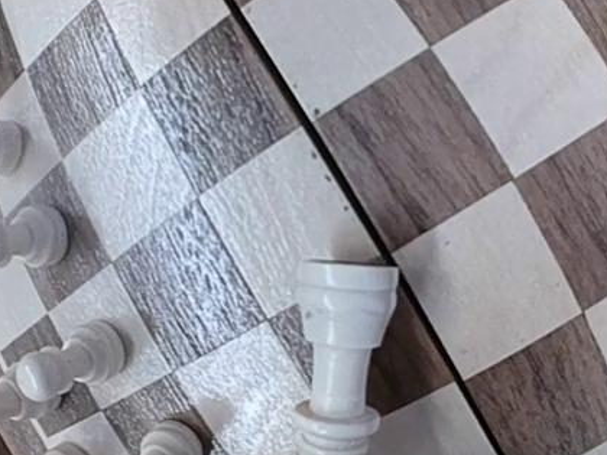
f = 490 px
> What's the depth of the point at <81, 260> in this frame?
~4.6 inches
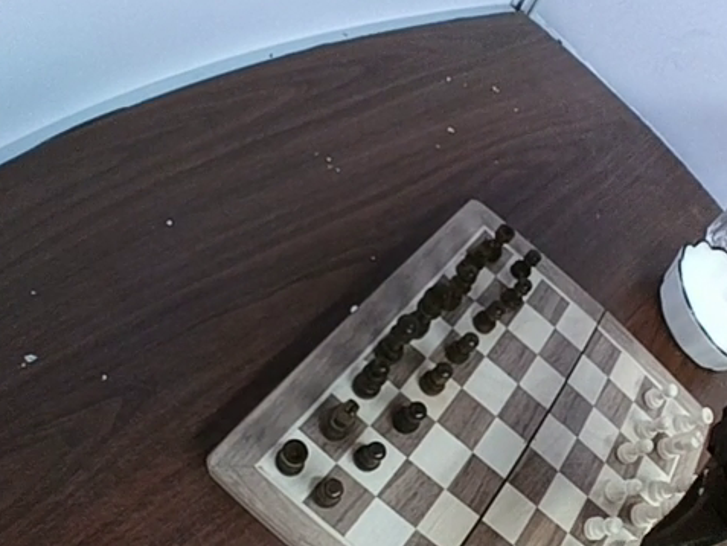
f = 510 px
> What's the depth of the point at <459, 545> in this frame?
~10.5 inches
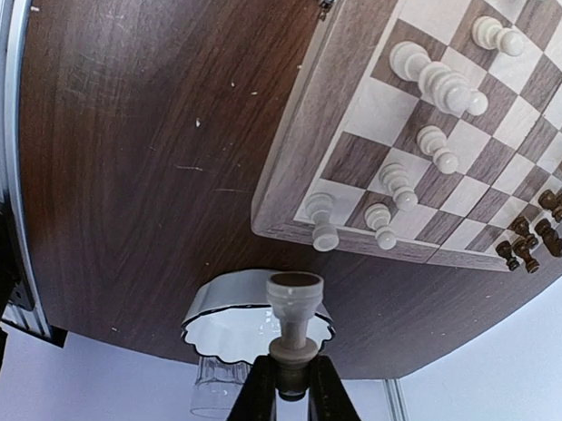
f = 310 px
> What's the depth of the point at <459, 151> in this frame?
~6.2 inches
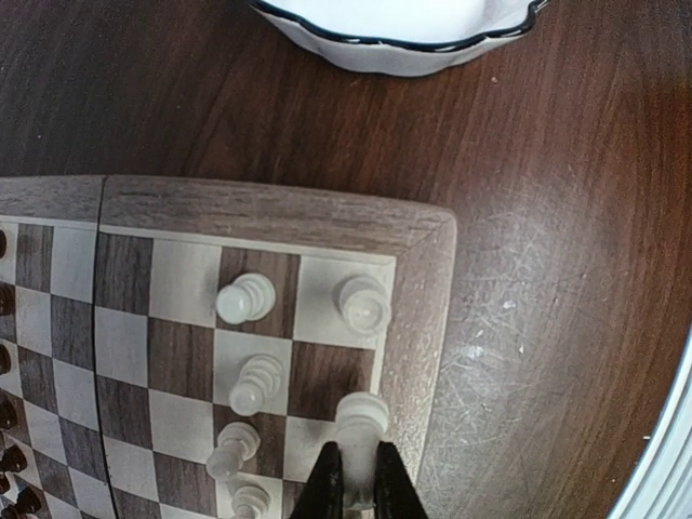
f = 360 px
> What's the depth of the point at <588, 336> in this frame?
~6.0 inches
